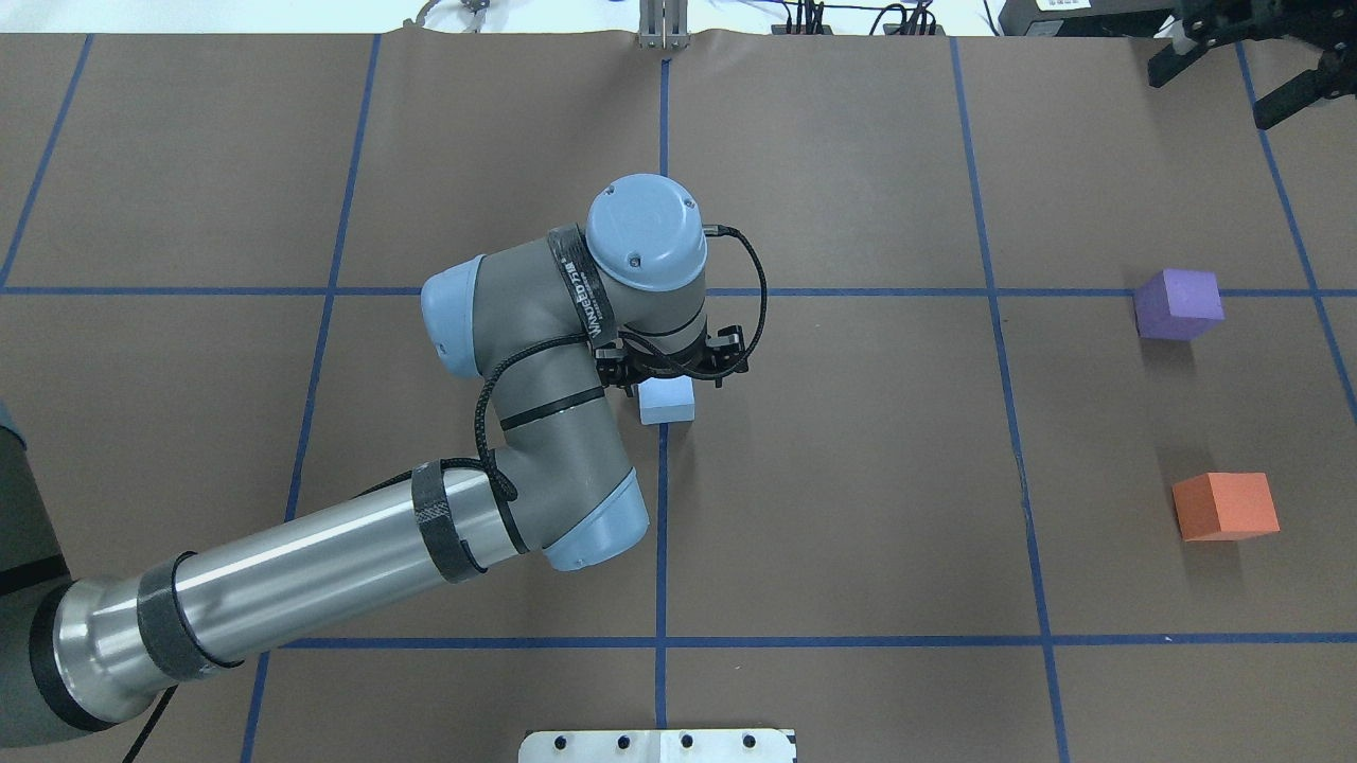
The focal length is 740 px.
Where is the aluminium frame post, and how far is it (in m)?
(663, 23), 0.992 m
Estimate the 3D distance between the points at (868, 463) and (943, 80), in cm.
56.5
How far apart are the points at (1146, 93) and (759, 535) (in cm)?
81.9
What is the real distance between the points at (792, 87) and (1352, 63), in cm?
65.9
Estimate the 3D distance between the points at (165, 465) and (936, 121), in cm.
102.6
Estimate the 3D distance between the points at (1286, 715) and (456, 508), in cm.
83.4
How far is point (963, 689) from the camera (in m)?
0.746
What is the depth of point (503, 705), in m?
0.735
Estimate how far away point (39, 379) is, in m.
0.842
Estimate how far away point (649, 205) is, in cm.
47.5
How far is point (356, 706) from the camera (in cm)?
73.2
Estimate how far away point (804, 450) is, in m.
0.828
